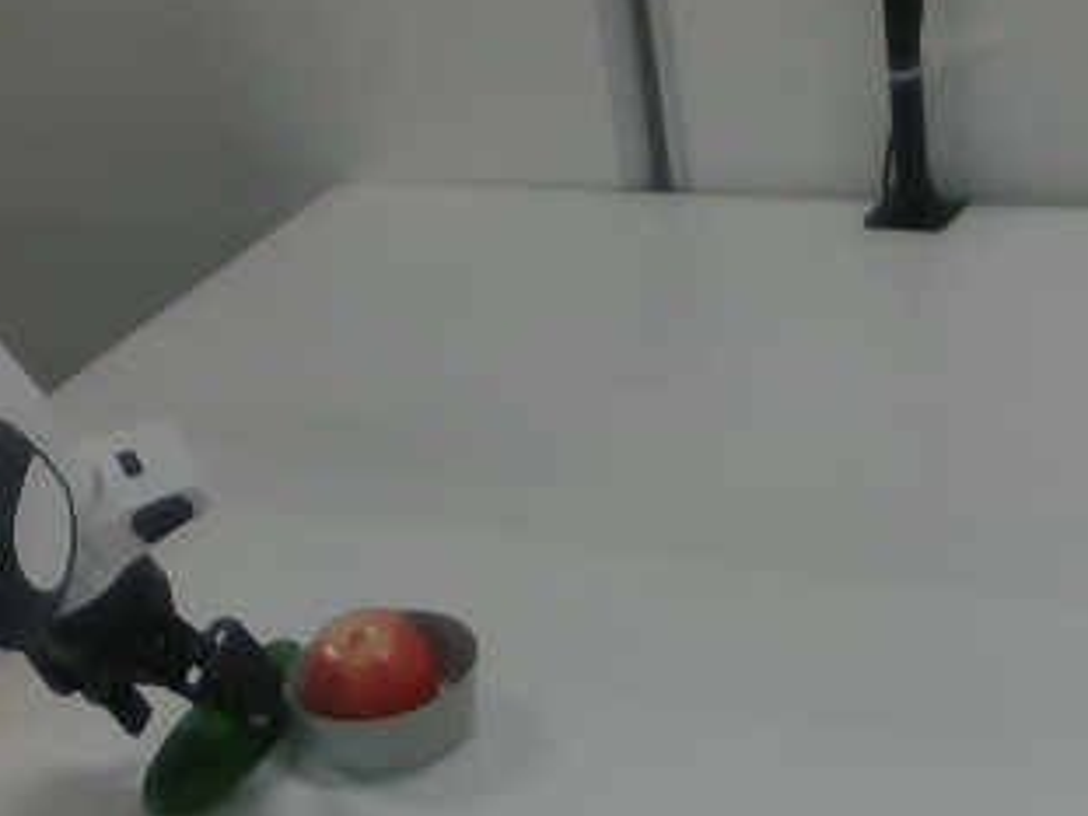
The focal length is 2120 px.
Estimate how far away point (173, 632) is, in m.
1.17
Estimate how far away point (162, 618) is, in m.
1.16
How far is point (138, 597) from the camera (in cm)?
114.2
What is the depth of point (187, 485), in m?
1.11
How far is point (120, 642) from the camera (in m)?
1.15
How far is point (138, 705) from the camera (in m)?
1.28
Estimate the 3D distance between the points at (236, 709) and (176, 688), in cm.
3.6
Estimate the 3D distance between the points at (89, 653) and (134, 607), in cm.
3.6
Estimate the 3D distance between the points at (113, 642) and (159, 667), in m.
0.05
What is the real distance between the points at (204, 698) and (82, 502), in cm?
15.6
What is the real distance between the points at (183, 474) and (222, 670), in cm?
11.9
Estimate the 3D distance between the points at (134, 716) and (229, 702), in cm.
10.2
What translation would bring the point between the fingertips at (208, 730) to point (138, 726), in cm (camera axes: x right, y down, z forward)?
-4.4, -0.2, 1.0
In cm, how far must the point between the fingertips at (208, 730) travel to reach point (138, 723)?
4.5
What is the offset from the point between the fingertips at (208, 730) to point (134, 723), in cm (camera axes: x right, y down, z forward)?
-4.5, -0.4, 0.7
